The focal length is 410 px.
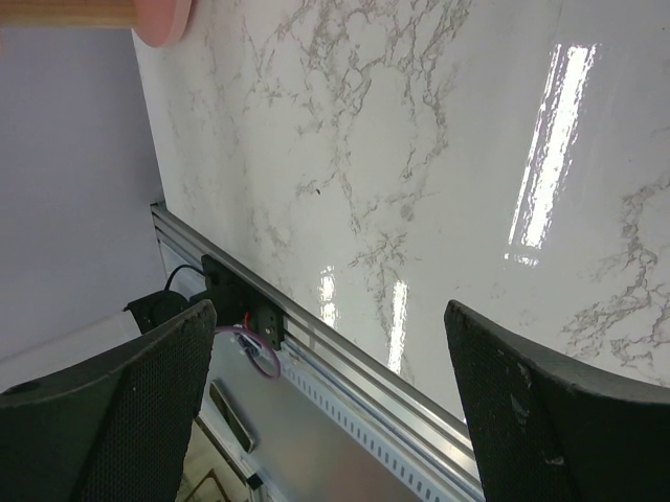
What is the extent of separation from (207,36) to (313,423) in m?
0.496

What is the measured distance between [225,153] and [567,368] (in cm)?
47.1

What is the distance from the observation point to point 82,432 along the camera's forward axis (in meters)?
0.071

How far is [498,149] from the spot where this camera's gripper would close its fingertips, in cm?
16.3

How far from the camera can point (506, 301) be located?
0.278 metres

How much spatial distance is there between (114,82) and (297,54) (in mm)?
456

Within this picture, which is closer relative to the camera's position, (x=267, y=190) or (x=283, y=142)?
(x=283, y=142)

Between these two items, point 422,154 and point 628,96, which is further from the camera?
point 422,154

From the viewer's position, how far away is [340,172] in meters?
0.356

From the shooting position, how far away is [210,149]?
520 millimetres

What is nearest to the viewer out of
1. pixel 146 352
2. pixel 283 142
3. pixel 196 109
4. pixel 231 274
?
pixel 146 352

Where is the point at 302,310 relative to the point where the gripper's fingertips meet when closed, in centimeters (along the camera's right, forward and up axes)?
(-3.5, 34.2, -4.9)

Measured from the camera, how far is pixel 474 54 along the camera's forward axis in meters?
0.238

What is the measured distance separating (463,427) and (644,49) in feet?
0.971

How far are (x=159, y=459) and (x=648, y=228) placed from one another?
0.235 metres

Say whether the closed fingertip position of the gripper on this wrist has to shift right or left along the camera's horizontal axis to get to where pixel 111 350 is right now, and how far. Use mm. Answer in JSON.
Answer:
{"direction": "left", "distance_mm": 51}

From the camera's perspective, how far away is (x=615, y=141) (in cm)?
20.1

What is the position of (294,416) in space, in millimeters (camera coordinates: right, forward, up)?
(-56, 599, -243)

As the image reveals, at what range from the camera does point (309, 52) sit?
0.336 metres

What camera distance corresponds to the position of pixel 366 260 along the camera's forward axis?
37.1 cm

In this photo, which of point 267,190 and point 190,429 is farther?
point 267,190

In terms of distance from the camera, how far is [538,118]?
0.224 metres

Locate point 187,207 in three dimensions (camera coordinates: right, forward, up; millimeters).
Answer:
(-228, 643, 70)

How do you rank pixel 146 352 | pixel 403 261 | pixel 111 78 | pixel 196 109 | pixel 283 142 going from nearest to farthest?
pixel 146 352
pixel 403 261
pixel 283 142
pixel 196 109
pixel 111 78

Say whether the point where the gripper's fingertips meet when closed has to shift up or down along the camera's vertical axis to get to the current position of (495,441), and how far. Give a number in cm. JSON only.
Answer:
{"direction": "down", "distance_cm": 2.7}

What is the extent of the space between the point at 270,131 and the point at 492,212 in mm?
243

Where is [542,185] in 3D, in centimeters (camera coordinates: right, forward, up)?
(12.1, 23.4, 3.8)
